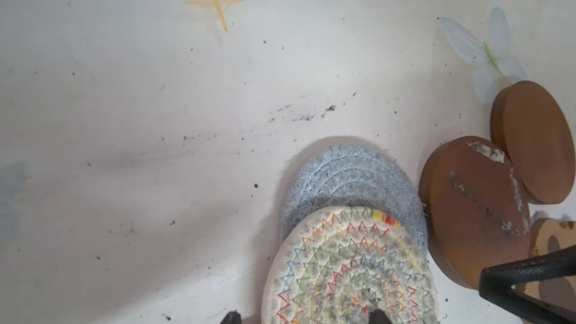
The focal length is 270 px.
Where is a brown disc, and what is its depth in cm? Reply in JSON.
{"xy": [528, 122], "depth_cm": 24.8}
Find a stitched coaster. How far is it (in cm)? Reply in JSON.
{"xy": [349, 266], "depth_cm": 15.4}
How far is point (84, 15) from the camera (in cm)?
13.3
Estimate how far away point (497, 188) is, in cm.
21.6
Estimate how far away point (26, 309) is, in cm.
10.8
